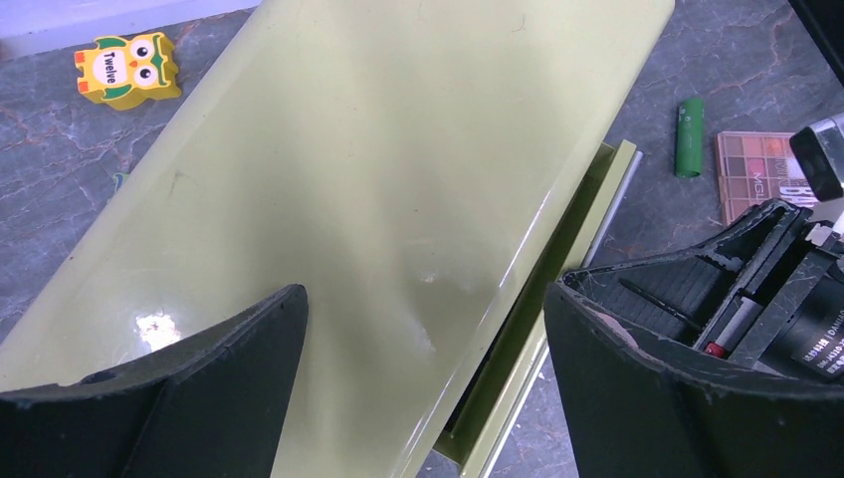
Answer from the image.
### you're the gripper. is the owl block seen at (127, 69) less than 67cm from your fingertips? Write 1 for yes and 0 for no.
1

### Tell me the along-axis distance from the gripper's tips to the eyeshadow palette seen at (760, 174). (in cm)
19.8

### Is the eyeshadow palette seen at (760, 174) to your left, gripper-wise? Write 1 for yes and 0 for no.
0

